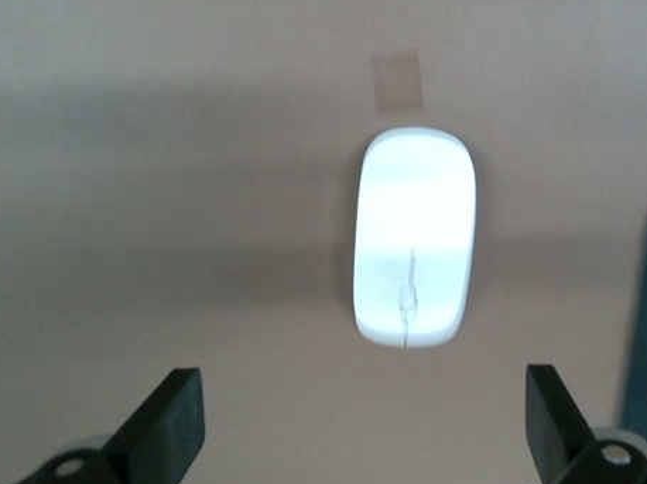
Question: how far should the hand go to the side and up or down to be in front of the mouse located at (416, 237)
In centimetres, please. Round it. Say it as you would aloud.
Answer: two centimetres to the right; two centimetres up

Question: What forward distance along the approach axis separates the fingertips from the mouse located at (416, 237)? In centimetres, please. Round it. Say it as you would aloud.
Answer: twelve centimetres

